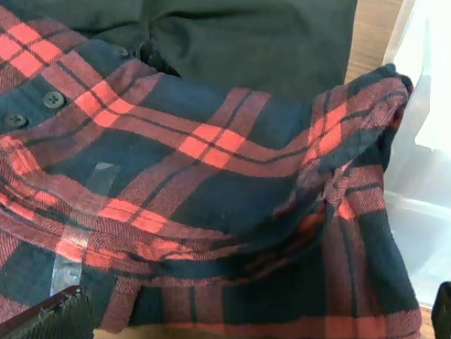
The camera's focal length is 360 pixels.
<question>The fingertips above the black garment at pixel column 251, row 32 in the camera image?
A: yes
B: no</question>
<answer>B</answer>
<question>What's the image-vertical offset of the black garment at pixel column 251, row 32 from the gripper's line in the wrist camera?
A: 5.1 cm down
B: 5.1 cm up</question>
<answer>B</answer>
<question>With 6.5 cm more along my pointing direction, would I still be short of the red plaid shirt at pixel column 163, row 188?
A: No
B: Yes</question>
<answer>B</answer>
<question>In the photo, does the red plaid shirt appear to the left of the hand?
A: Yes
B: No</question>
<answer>A</answer>
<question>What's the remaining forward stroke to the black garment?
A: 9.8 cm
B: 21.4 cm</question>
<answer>B</answer>
